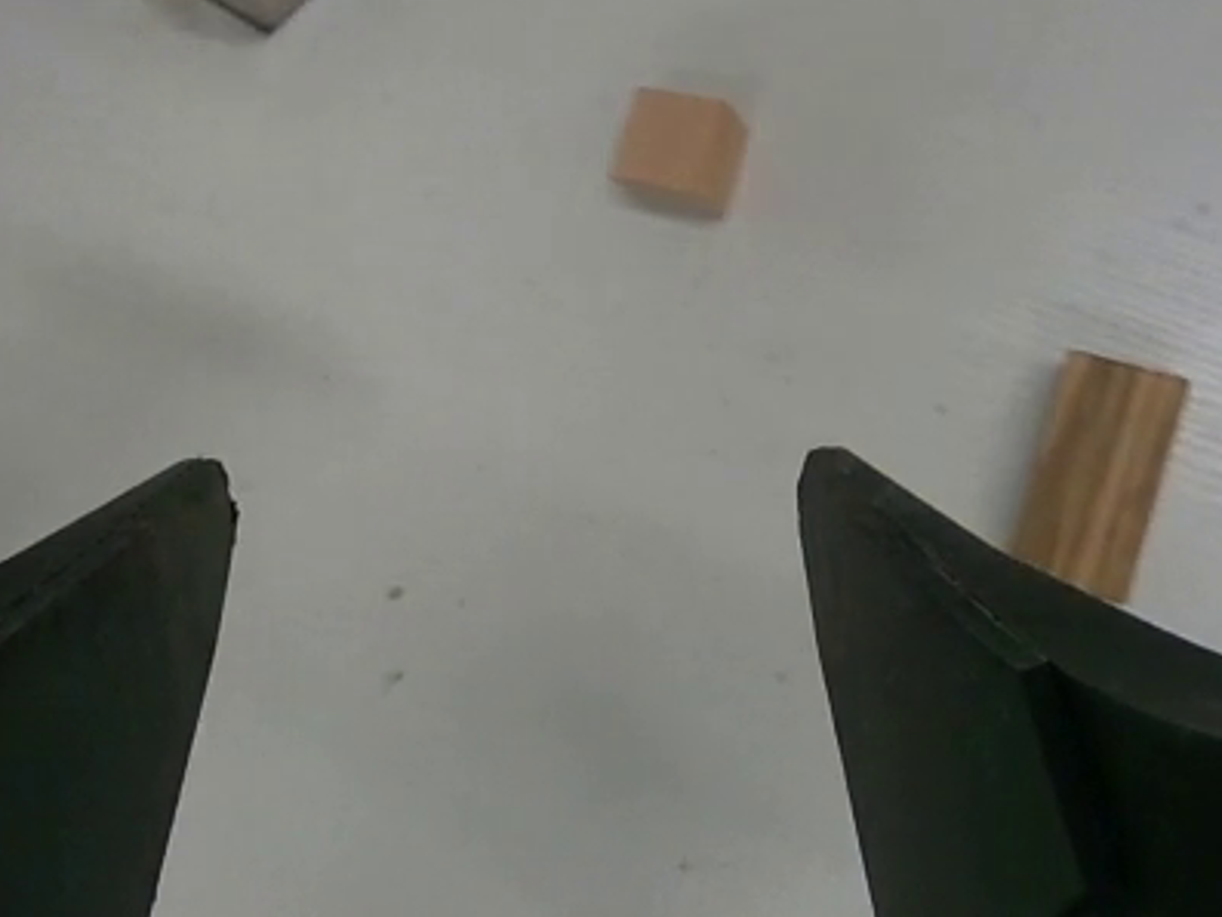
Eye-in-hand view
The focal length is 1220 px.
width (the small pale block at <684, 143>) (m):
0.038
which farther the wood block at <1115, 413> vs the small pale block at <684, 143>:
small pale block
